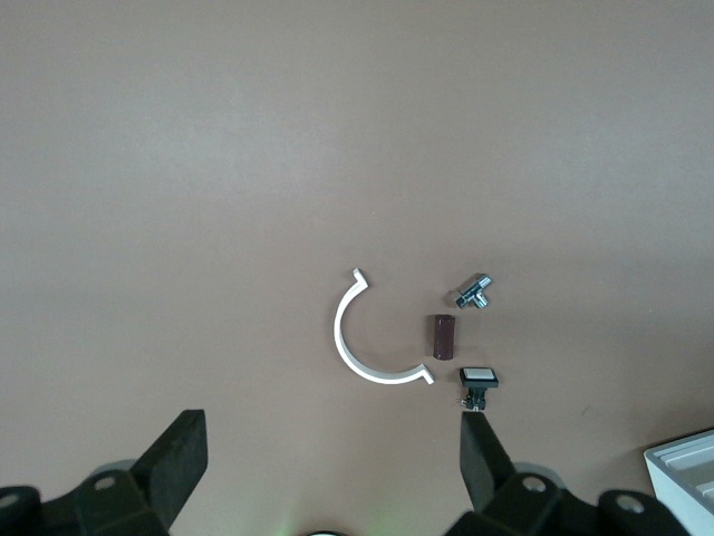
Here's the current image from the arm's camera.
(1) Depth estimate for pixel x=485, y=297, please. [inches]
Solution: 24.3
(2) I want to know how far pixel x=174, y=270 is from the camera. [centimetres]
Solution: 63.5
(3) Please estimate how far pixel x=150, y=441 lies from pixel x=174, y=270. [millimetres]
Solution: 286
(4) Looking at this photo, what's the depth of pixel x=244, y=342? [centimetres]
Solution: 65.2
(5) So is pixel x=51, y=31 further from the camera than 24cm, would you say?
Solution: yes
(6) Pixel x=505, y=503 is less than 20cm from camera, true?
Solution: yes
